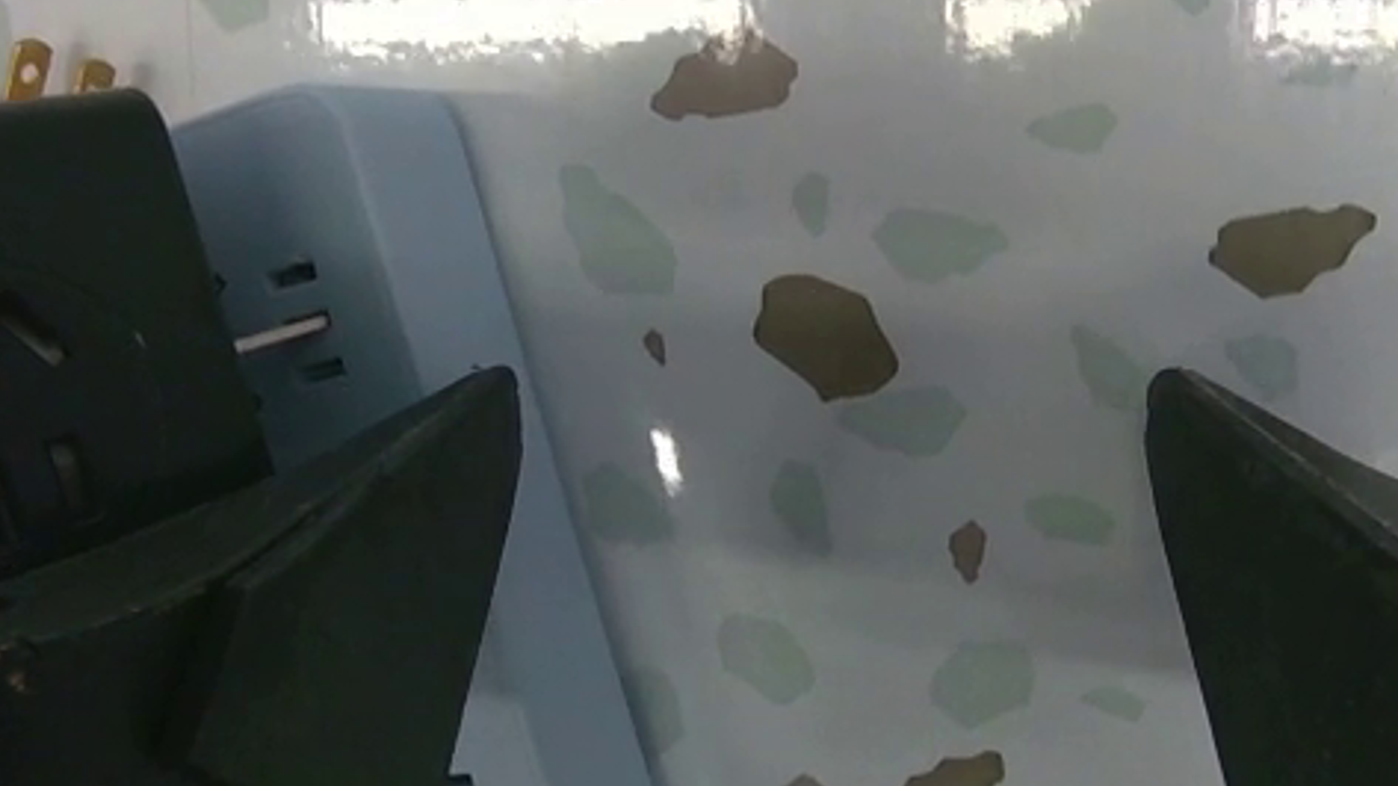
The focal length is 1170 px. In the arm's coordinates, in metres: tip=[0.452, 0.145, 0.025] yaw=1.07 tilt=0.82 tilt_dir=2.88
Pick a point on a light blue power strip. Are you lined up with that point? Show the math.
Light blue power strip: pixel (332, 196)
Going straight down, the gripper lands at: (853, 380)
Error right in the picture: about -0.060 m
Error up in the picture: about 0.026 m
Picture right, in the arm's axes = (cos(yaw), sin(yaw)) = (cos(1.07), sin(1.07)) = (0.480, 0.877)
Picture up, in the arm's axes = (-sin(yaw), cos(yaw)) = (-0.877, 0.480)
Move = error right * picture right + error up * picture up = -0.060 * (0.480, 0.877) + 0.026 * (-0.877, 0.480) = (-0.052, -0.040) m
Target = tip + move = (0.452, 0.145) + (-0.052, -0.040) = (0.400, 0.105) m
Distance to move = sqrt((-0.052)^2 + (-0.040)^2) = 0.066 m
Lined up (within 0.02 m)? 0.066 >= 0.02, so no
